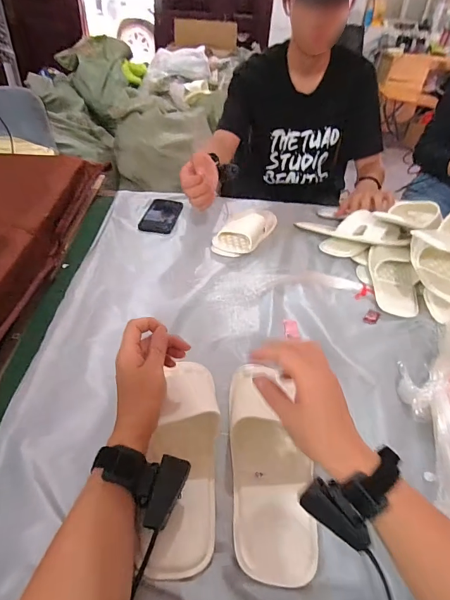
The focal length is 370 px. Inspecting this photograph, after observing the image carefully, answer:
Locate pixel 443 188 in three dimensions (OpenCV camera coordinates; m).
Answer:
(0.743, -0.379, 1.282)

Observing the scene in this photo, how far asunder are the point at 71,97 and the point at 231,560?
271.7cm

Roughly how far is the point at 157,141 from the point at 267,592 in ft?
5.777

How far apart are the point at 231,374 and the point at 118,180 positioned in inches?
60.50

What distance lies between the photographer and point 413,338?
652mm

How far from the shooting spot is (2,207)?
0.744 metres

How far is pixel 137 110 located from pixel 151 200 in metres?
1.097

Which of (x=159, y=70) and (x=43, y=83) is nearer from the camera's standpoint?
(x=43, y=83)

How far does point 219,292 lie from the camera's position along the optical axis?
2.322 feet

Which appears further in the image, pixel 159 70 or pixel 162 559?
pixel 159 70

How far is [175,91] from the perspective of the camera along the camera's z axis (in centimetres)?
229.9

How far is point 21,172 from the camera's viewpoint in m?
0.849

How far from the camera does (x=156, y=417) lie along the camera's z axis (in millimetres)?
404

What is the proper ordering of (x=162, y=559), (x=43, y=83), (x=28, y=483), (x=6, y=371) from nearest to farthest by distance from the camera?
(x=162, y=559), (x=28, y=483), (x=6, y=371), (x=43, y=83)

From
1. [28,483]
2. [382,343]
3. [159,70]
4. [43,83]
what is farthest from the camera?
[159,70]

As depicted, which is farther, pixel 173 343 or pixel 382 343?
pixel 382 343

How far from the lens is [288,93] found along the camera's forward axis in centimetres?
116.3

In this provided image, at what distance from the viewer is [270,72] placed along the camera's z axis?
1.133 meters

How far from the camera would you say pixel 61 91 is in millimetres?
2292

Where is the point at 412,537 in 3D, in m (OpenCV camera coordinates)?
(0.158, 0.200, 0.307)

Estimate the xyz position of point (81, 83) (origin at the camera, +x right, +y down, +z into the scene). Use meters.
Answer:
(-0.944, -1.421, 2.445)

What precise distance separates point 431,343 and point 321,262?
0.284m

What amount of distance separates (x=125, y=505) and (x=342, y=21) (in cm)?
122.4
